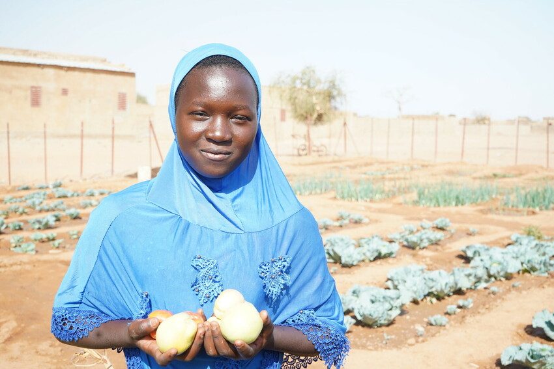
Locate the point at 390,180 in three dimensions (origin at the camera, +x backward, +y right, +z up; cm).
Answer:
(-1623, 365, 13)

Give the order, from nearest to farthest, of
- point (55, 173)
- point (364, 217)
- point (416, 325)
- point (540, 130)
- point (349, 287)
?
1. point (416, 325)
2. point (349, 287)
3. point (364, 217)
4. point (55, 173)
5. point (540, 130)

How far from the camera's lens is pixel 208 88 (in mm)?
1652

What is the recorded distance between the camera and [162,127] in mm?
31875

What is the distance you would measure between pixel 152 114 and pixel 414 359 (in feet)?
95.5

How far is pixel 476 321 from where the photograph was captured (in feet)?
16.6

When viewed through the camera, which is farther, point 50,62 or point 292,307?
point 50,62

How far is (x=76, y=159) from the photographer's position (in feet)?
73.5

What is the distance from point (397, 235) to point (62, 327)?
7.06m

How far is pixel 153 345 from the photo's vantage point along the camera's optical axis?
4.99 ft

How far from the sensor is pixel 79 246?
1688 millimetres

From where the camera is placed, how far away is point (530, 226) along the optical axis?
28.2 feet

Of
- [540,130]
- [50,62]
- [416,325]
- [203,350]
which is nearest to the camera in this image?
[203,350]

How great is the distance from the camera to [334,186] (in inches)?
556

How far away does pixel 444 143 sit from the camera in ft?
115

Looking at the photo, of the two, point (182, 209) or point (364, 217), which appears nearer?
point (182, 209)

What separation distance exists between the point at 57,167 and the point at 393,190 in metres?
13.5

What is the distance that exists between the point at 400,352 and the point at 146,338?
11.2ft

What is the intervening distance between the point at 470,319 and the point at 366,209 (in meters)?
6.36

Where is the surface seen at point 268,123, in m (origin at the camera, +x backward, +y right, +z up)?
(-34.78, -0.56, 4.24)

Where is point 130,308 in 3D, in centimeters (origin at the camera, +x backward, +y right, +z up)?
(-167, -49, -41)

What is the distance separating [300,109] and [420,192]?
1714cm

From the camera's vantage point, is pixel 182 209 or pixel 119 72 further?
pixel 119 72
